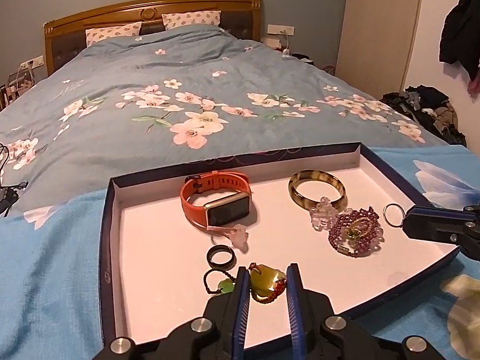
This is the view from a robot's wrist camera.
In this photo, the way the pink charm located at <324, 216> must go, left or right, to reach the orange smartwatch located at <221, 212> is left.
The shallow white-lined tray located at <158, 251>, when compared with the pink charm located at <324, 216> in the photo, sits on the left.
